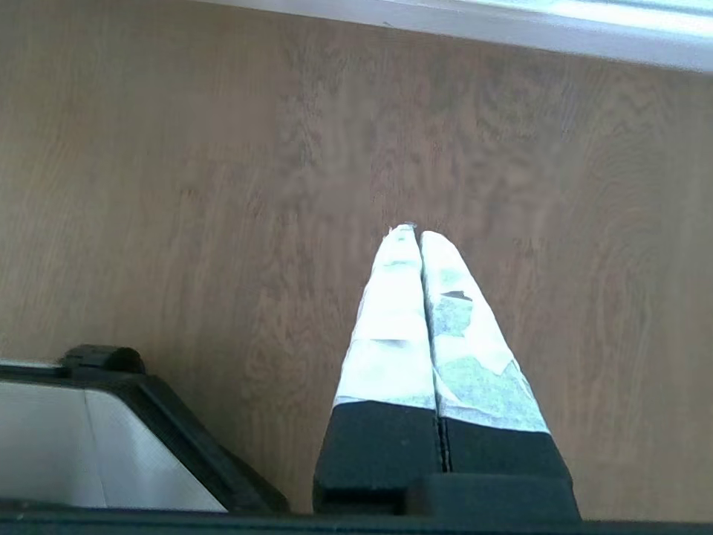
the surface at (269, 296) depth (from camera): 0.667 m
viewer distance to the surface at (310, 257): 0.670 m
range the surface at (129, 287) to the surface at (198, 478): 0.354 m
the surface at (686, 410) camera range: 0.644 m
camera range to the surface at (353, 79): 0.685 m
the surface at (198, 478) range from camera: 0.411 m
